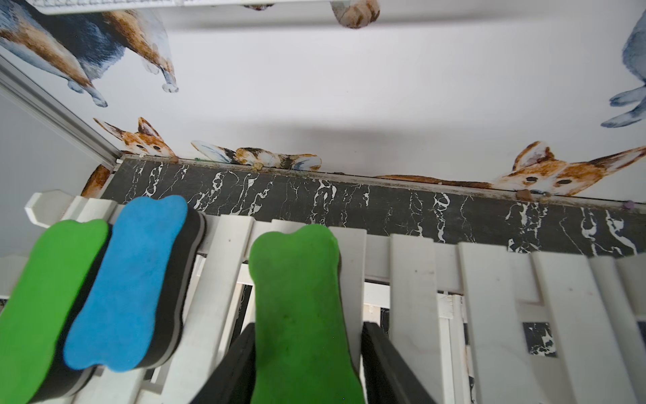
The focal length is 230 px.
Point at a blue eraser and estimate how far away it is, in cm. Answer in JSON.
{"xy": [126, 326], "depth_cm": 9.0}
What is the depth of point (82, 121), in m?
0.52
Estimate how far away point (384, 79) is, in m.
0.30
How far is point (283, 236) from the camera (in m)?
0.10
